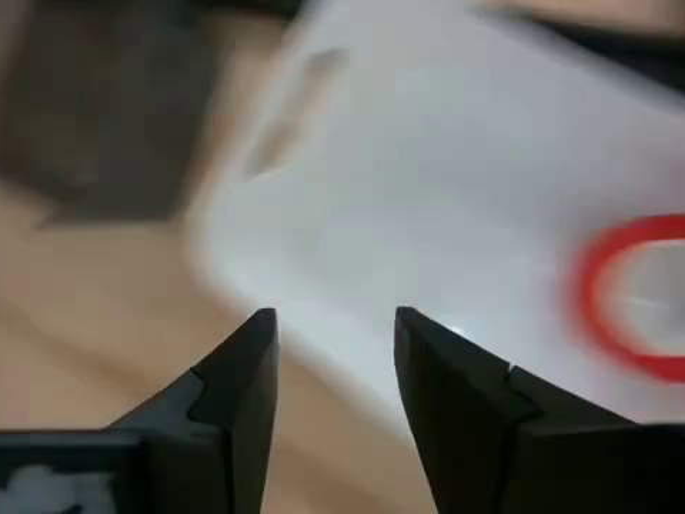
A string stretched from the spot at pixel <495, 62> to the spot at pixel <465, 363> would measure 191 mm.
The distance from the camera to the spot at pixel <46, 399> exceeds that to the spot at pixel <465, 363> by 221 mm.
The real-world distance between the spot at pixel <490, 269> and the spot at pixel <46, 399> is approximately 295 mm.
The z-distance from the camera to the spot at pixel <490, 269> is 225 mm.
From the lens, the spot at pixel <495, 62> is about 226 mm away.
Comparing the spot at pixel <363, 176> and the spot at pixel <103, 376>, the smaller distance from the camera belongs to the spot at pixel <363, 176>.
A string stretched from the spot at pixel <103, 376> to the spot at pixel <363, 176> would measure 207 mm.
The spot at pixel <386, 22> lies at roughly 242 mm from the camera.
